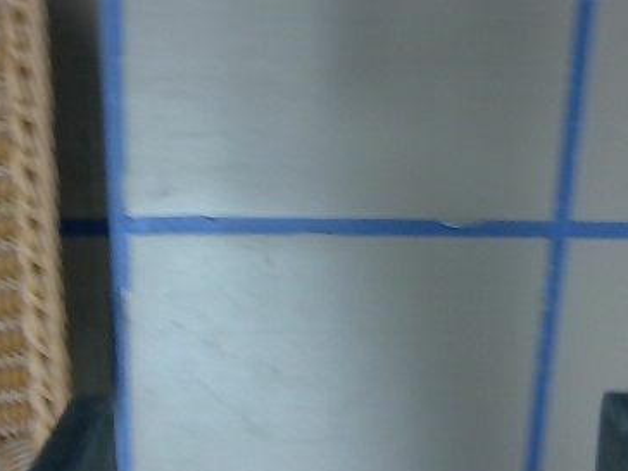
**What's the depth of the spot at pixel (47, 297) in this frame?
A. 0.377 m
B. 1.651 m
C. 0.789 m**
A.

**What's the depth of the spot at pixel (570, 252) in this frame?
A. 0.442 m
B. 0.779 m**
A.

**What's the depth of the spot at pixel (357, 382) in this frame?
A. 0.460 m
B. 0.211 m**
A.

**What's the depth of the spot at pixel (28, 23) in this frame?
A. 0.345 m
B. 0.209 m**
A.

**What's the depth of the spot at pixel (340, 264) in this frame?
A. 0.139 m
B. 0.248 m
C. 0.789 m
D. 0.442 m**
D.

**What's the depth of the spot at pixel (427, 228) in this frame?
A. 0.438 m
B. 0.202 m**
A.

